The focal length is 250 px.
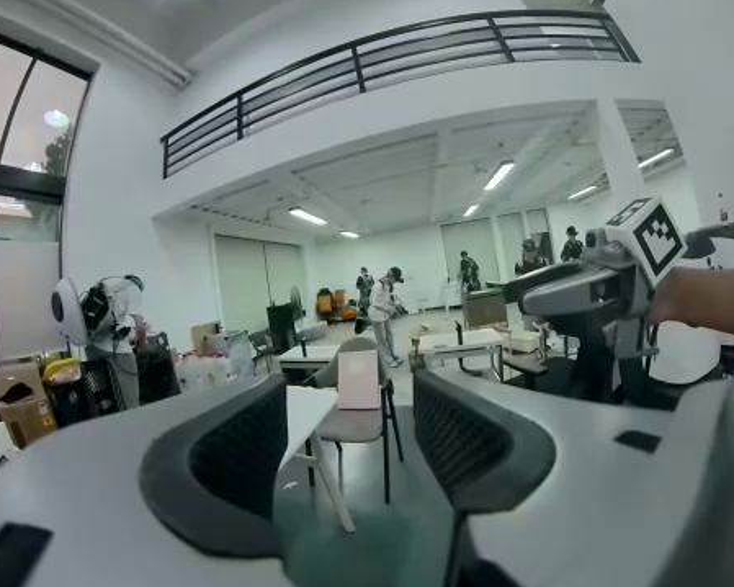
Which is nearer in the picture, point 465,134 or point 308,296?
point 465,134

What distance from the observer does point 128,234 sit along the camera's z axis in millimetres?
2374

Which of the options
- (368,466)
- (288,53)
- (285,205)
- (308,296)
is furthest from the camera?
(308,296)

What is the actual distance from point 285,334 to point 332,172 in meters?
3.28

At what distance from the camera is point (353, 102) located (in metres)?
1.87

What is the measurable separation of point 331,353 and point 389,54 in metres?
3.24

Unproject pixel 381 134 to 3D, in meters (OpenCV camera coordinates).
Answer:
(0.150, -1.410, 1.917)

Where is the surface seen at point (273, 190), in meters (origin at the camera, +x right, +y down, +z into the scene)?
(-1.411, -1.536, 3.338)

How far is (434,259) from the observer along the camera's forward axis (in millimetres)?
5901

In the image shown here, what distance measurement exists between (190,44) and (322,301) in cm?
606.0

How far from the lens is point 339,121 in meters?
1.93

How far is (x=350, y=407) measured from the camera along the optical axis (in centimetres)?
142.5

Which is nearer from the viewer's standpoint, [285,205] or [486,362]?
[486,362]

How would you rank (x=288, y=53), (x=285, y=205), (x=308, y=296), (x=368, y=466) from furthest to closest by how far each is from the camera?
(x=308, y=296) > (x=285, y=205) > (x=288, y=53) > (x=368, y=466)

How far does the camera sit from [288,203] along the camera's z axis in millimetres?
4030

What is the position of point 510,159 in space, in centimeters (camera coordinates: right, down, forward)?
(204.5, -178.7, 285.6)

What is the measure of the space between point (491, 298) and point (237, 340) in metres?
4.61

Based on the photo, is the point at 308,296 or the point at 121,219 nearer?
the point at 121,219

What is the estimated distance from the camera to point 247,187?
3052 millimetres

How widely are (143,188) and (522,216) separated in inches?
301.74

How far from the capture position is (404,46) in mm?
1849

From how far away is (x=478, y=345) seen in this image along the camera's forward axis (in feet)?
6.66

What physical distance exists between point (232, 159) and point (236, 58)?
2075 mm
